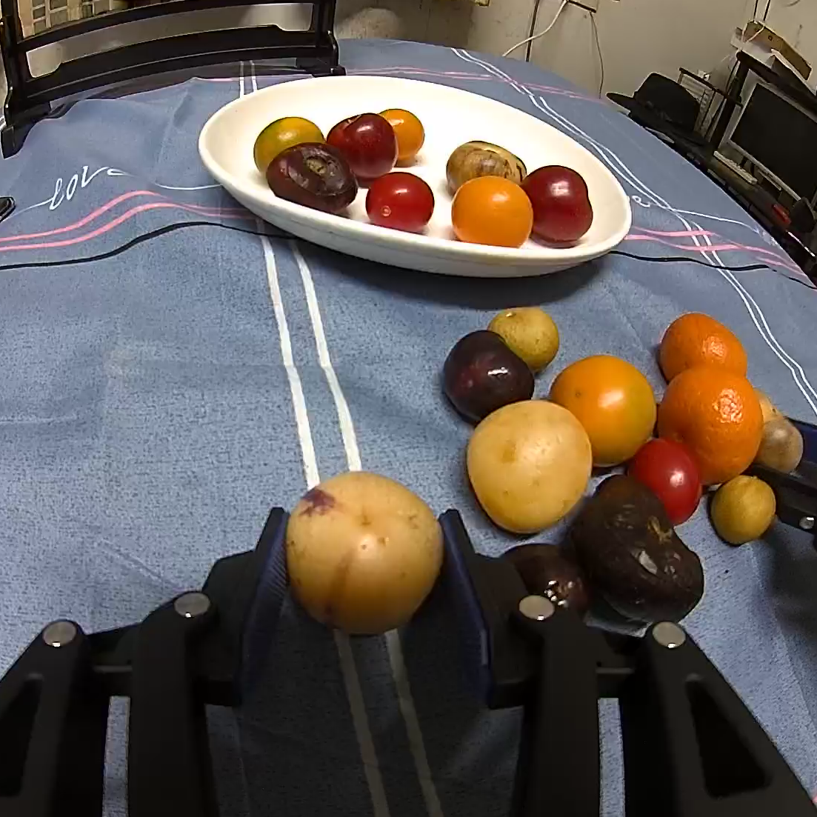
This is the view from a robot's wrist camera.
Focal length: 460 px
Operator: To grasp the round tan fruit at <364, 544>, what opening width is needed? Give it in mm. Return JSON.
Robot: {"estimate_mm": 37}
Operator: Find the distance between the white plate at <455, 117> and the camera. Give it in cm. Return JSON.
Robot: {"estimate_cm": 30}
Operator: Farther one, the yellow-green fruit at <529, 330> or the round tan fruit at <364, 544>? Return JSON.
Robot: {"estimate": "yellow-green fruit"}
